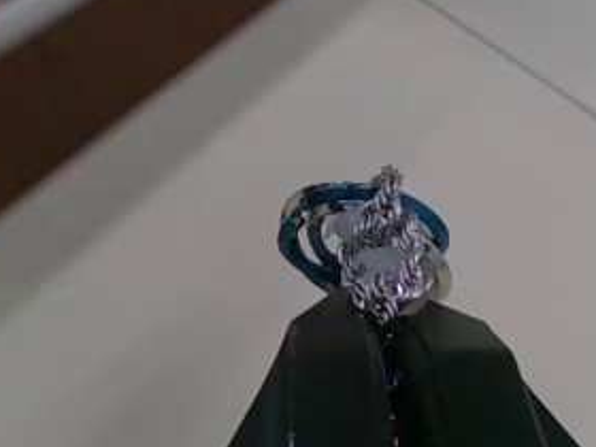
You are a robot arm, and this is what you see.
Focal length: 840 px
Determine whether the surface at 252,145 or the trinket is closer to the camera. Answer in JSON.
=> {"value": "trinket"}
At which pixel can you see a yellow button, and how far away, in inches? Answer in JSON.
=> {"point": null, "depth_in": null}
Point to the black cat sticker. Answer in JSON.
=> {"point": null}
